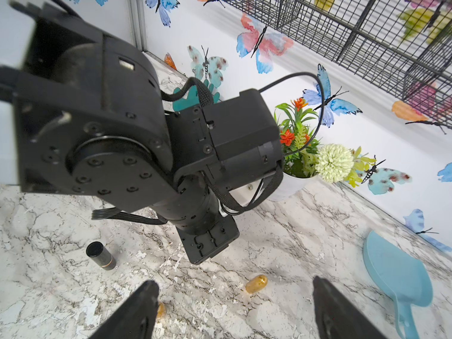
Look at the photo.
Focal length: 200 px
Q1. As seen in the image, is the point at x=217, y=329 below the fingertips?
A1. Yes.

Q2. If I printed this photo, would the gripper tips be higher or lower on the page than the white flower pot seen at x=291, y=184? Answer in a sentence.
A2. In the photo, the gripper tips appear lower than the white flower pot seen at x=291, y=184.

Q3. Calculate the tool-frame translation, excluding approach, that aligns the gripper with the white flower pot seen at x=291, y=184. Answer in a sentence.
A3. The alignment correction needed for the white flower pot seen at x=291, y=184 in gripper coordinates is 4.5 in to the right and 3.7 in down.

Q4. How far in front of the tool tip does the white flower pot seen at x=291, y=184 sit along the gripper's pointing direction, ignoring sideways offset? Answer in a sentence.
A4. In the pointing direction, the distance still to close between the jaws and the white flower pot seen at x=291, y=184 is 10.9 in.

